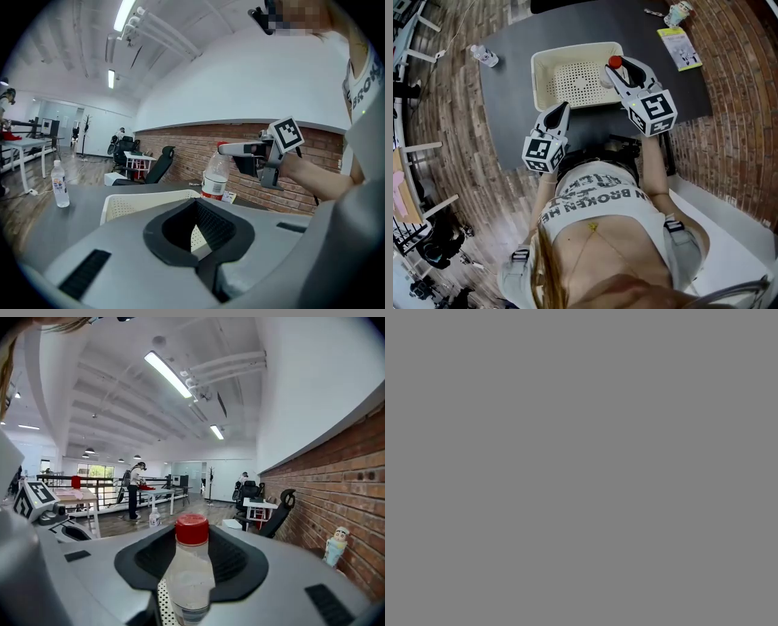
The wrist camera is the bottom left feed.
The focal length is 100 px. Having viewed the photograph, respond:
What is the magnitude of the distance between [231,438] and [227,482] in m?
2.197

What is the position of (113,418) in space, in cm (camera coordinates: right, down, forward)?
(-333.1, -225.8, 344.5)

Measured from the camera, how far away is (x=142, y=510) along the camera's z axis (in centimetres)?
303.7

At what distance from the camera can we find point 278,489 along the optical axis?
1502 mm

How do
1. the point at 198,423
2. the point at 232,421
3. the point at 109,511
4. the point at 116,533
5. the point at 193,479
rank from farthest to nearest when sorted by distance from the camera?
the point at 193,479, the point at 198,423, the point at 232,421, the point at 109,511, the point at 116,533

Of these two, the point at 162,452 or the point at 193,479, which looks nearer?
the point at 193,479

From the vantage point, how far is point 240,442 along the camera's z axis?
4.573 metres

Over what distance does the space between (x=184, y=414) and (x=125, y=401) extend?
2.126m

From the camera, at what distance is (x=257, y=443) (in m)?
3.791

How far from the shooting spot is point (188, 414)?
11.604 ft

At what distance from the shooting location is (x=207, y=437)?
5378 mm

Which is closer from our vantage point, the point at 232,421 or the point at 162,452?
the point at 232,421

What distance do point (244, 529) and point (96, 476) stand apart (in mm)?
7885

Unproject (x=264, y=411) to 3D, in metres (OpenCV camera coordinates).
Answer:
(1.541, -1.291, 1.735)

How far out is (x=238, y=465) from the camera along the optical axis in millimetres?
4575

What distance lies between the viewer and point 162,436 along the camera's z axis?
18.632 ft

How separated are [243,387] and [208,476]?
13.077ft

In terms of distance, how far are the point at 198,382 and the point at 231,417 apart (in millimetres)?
2089

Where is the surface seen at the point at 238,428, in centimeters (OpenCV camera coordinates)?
(181.7, -173.6, 374.3)

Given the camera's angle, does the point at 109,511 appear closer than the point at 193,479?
Yes

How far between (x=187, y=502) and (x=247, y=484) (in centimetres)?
279.2

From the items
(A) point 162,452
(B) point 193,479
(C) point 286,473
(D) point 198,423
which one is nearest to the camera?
(C) point 286,473

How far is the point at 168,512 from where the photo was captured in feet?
10.781
